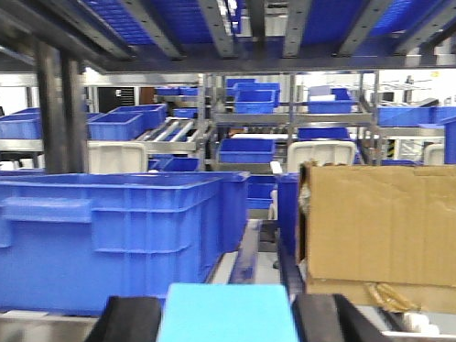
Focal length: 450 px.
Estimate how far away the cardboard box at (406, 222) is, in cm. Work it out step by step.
Physical size ≈ 18.6 cm
Edges: (406, 310), (407, 167)
Apparent size = √((407 − 406)² + (310 − 167)²) = 143 px
Distance from the camera = focal length × physical size ÷ apparent size = 450 × 18.6 ÷ 143 = 58.5 cm
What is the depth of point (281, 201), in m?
1.03
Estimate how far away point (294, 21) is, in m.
0.91
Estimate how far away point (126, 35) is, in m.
1.03
